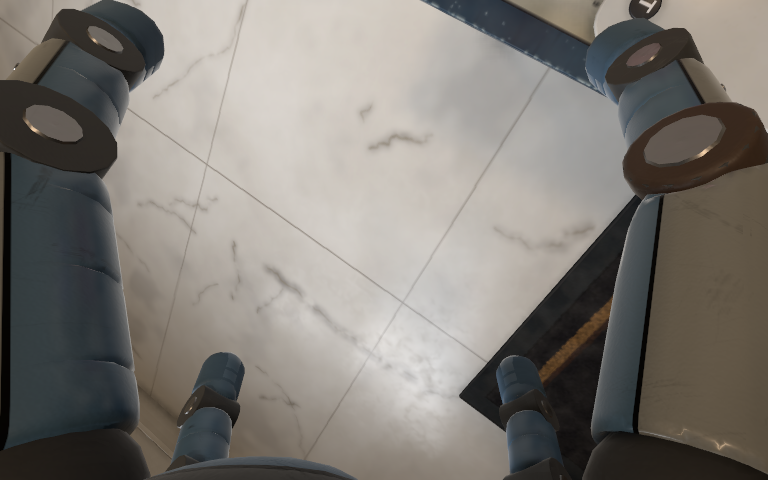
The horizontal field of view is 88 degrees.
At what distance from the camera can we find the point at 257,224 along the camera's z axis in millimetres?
1035

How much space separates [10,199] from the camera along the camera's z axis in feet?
0.194

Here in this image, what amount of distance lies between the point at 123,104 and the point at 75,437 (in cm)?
7.9

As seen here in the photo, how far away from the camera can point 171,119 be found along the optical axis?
3.434ft

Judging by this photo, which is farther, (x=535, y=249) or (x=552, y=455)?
(x=535, y=249)

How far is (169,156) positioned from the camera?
3.579ft

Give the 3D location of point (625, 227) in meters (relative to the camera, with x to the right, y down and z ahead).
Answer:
(0.417, -0.022, 0.687)

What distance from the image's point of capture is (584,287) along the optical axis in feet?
2.444

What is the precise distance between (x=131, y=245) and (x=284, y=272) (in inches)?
23.73

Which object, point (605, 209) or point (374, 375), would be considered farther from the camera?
point (374, 375)

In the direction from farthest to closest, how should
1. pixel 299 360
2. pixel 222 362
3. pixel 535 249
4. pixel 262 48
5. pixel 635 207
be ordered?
pixel 299 360 > pixel 262 48 > pixel 535 249 > pixel 635 207 > pixel 222 362

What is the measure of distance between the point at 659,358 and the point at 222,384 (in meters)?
0.187

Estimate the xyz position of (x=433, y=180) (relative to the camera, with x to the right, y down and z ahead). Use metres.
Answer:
(0.100, -0.121, 0.807)

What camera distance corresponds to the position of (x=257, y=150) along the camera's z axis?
3.161 feet

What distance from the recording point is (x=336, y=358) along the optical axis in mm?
1064

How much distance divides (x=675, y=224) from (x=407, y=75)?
76.8 cm

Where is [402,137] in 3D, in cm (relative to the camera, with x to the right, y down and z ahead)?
(3.7, -20.8, 80.6)

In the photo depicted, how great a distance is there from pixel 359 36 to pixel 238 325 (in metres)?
0.861

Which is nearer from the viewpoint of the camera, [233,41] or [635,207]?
[635,207]

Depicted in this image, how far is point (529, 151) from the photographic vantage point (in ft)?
2.354

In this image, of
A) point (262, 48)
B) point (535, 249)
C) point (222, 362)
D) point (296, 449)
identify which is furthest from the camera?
point (296, 449)

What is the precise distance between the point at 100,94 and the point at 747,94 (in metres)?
0.338

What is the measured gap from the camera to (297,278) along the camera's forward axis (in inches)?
40.74
